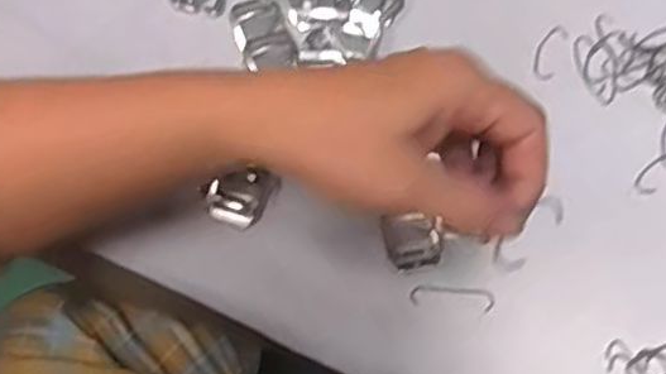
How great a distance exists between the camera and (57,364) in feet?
1.45

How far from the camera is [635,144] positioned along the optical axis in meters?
0.45

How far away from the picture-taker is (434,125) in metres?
0.29

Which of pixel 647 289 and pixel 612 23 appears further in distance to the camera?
pixel 612 23

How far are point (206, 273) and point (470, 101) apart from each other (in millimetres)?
195

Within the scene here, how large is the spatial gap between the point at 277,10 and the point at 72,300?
0.22 metres

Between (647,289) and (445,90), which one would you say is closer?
(445,90)

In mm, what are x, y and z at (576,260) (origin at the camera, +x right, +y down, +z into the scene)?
(133, 40, 428)

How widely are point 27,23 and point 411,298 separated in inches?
10.81

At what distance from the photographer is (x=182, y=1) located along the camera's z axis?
47.0cm

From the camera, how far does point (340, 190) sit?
0.29 m

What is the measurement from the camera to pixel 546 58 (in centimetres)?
46.6

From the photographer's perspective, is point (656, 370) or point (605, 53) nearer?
point (656, 370)

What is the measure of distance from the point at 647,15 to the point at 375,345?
25.8 centimetres

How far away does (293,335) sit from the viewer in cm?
42.4

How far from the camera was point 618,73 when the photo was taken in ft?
1.53

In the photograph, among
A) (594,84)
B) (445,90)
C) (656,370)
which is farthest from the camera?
(594,84)

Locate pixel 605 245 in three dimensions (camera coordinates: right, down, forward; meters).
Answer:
(0.150, 0.032, 0.432)

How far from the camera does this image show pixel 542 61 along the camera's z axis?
1.525 feet

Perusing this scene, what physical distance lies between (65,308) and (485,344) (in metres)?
0.25

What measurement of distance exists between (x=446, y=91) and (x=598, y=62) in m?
0.21

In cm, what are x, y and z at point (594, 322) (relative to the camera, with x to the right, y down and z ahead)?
(14.0, 7.3, 42.2)

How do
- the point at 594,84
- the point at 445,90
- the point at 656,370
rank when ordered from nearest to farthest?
the point at 445,90
the point at 656,370
the point at 594,84
